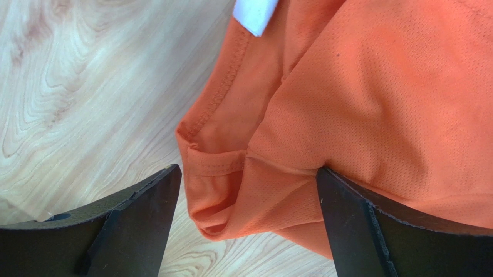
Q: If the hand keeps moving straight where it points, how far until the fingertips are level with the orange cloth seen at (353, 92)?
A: 0.008 m
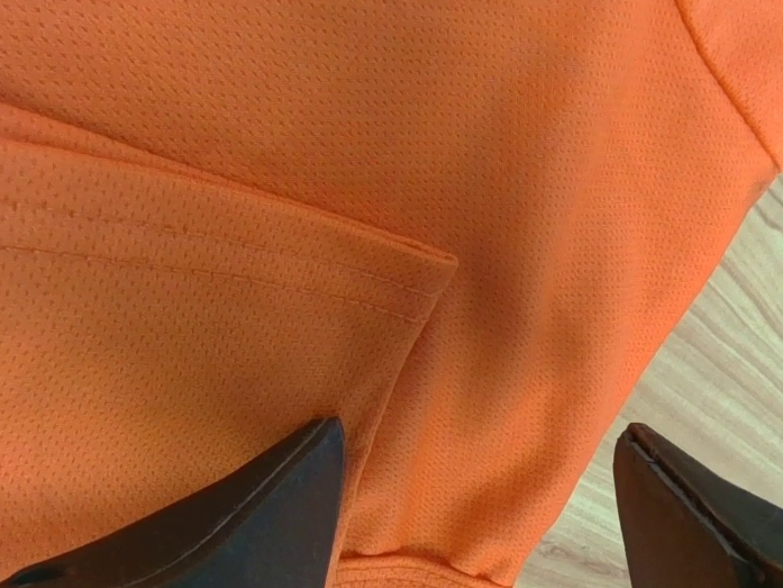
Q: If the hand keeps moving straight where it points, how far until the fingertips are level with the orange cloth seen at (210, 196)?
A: 0.012 m
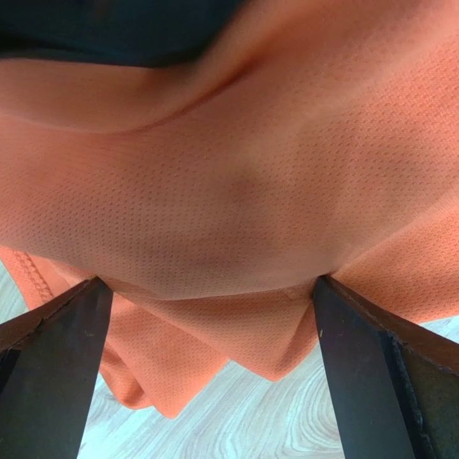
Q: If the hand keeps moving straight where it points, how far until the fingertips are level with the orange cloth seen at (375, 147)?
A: 0.006 m
